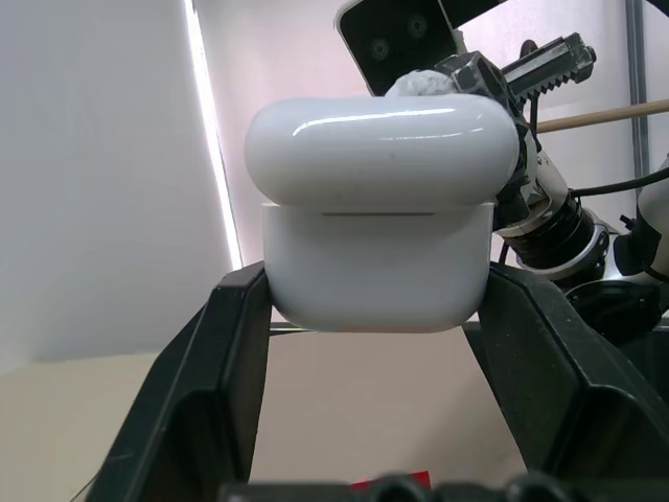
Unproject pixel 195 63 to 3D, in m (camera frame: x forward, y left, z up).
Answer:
(1.125, 0.377, 0.523)

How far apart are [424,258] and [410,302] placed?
0.01m

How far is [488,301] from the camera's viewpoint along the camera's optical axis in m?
0.09

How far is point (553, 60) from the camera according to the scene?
0.13 m

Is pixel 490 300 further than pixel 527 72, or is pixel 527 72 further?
pixel 527 72

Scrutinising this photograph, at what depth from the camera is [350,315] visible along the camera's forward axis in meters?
0.09

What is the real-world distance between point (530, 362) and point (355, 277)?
3.7cm

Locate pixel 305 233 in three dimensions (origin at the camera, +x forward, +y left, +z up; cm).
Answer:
(8.7, 0.6, 0.4)

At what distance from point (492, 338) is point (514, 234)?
0.23 metres

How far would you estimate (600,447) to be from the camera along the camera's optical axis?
61mm

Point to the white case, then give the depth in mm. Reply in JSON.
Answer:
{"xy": [376, 225], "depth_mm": 85}

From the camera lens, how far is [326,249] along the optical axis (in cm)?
8.8

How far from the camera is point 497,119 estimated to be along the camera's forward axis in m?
0.07

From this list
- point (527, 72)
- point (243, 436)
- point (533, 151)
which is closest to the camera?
point (243, 436)

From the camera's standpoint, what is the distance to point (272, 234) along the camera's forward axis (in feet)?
0.29

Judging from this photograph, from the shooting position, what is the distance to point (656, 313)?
293mm

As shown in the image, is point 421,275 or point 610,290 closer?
point 421,275

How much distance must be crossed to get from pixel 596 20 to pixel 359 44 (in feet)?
3.53
